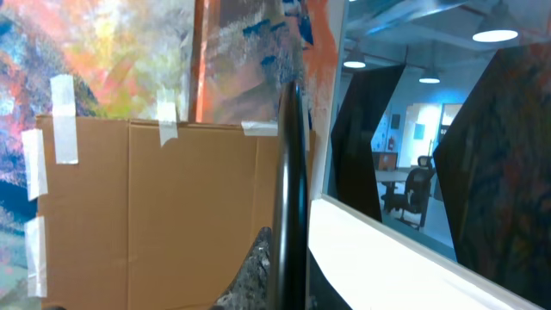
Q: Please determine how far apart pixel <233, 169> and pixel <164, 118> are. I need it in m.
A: 0.274 m.
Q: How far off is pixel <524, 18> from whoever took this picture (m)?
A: 0.498 m.
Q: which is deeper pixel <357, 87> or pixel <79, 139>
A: Pixel <357, 87>.
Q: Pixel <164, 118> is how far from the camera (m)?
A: 0.877 m.
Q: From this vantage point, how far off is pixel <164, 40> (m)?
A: 0.856 m.
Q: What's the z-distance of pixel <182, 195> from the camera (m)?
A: 0.906 m.
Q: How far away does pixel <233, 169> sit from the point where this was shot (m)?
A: 0.950 m.
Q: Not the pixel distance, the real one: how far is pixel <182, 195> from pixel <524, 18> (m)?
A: 0.928 m.
